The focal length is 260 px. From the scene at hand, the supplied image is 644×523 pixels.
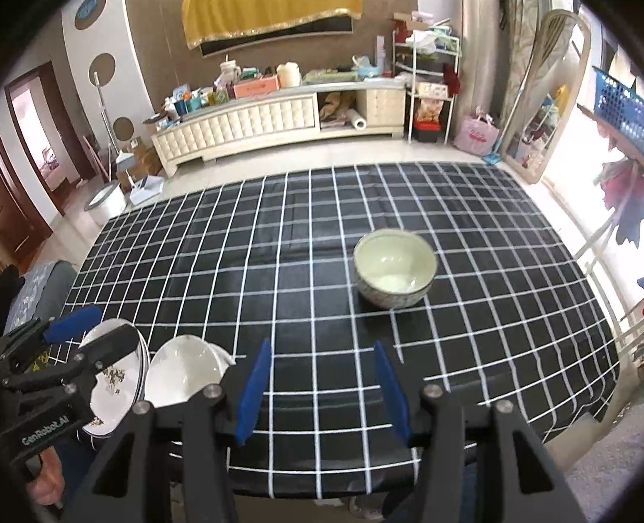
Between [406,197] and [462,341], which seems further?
[406,197]

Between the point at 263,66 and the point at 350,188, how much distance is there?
4.873ft

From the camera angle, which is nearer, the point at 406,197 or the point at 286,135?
the point at 406,197

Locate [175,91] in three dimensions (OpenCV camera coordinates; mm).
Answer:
(-1012, -1204, 1252)

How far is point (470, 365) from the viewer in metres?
0.24

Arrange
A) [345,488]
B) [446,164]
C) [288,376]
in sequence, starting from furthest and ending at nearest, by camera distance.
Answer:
1. [446,164]
2. [288,376]
3. [345,488]

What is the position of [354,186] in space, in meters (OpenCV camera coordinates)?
(0.061, -0.143, 0.465)

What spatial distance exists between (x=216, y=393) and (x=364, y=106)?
1.71 meters

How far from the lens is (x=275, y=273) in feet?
1.14

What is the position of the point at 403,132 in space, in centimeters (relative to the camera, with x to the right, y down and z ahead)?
(55.7, -89.4, 151.4)

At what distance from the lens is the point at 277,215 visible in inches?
16.86

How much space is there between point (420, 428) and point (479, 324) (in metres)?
0.27

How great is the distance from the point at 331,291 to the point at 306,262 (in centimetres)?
6.1

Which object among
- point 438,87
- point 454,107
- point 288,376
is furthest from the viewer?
point 454,107

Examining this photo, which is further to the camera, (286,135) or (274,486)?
(286,135)

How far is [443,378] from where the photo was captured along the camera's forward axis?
0.767ft

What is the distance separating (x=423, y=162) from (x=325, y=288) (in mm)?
398

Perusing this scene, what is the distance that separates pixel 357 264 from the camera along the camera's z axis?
0.913ft

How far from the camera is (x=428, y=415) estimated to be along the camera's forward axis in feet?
0.21

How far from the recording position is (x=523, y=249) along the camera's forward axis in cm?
33.8

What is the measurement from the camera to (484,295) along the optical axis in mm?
293

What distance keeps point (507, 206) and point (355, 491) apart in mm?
545

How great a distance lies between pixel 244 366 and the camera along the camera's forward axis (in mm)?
89
